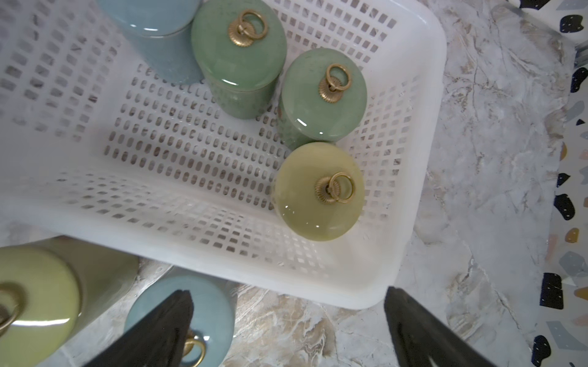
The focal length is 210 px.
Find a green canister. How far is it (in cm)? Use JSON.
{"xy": [237, 29], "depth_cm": 16.2}
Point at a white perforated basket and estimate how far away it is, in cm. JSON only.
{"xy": [131, 168], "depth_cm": 22.8}
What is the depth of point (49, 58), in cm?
16.8
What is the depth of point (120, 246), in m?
0.133
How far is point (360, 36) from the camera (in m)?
0.223
